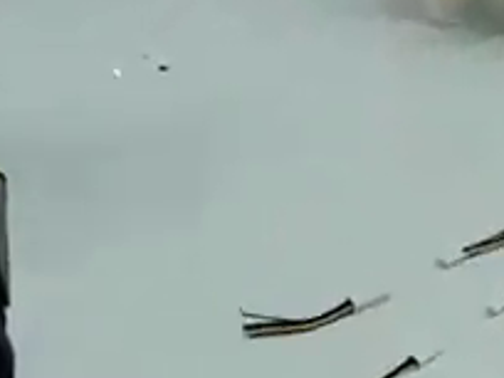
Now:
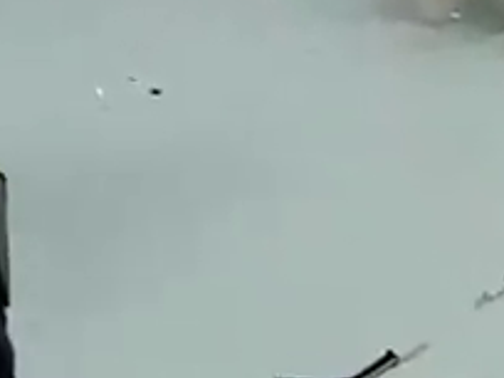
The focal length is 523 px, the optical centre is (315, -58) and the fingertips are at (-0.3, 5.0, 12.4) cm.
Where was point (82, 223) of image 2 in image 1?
[86, 180]
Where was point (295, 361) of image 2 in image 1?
[263, 301]
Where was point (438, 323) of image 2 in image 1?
[396, 281]
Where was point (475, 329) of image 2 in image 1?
[428, 290]
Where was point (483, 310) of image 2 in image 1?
[437, 274]
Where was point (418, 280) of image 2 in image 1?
[383, 243]
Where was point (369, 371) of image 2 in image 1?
[328, 315]
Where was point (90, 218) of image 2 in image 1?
[93, 176]
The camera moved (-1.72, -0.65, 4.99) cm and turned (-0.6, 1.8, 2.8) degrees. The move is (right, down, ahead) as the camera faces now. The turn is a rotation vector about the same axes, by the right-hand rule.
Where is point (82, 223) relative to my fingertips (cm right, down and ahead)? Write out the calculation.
Match in image 1: (86, 180)
Lens distortion: too large to triangulate
Estimated depth ≈ 28.8 cm
Right of the camera ≈ -15.6 cm
Down from the camera ≈ 18.8 cm
From the fingertips = (right, down, depth) − fingertips = (-15.6, 18.8, 28.8) − (-0.3, 5.0, 12.4) = (-15.3, 13.8, 16.4) cm
Between the fingers? no
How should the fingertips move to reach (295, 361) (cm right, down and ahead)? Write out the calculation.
Match in image 1: (263, 301)
Lens distortion: too large to triangulate
Estimated depth ≈ 20.8 cm
Right of the camera ≈ -1.0 cm
Down from the camera ≈ 21.9 cm
From the fingertips = (right, down, depth) − fingertips = (-1.0, 21.9, 20.8) − (-0.3, 5.0, 12.4) = (-0.7, 16.9, 8.4) cm
Between the fingers? no
